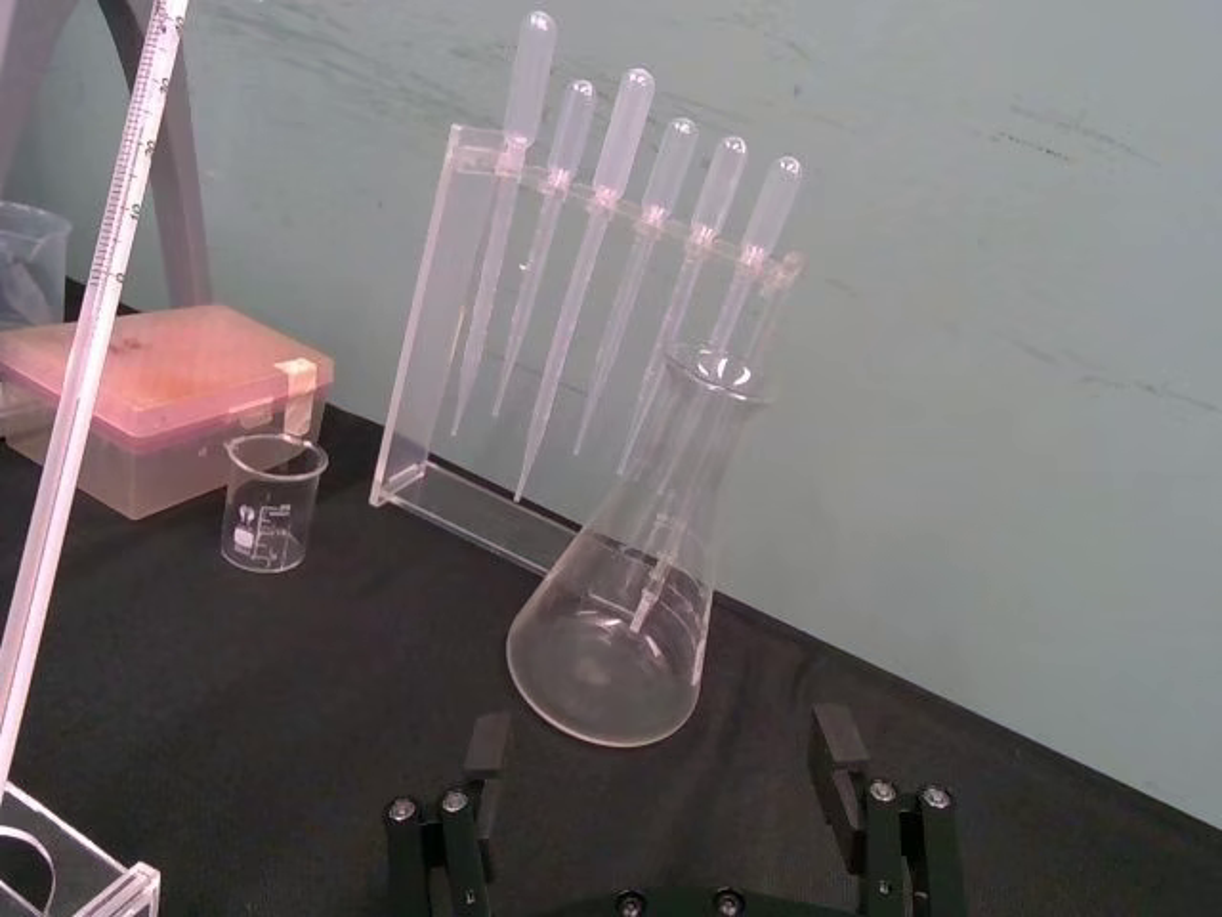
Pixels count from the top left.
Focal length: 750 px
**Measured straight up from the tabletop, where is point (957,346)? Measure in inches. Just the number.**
5.4

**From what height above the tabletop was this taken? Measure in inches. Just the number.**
8.9

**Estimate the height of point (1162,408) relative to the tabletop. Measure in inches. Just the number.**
6.0

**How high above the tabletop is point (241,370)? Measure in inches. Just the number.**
2.1

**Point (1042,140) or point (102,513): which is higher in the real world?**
point (1042,140)

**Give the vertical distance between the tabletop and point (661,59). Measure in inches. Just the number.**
9.9

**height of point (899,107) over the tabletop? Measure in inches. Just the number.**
10.8

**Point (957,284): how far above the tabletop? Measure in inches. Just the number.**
7.0

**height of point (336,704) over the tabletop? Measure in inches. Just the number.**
0.0

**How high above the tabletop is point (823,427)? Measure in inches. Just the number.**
1.4

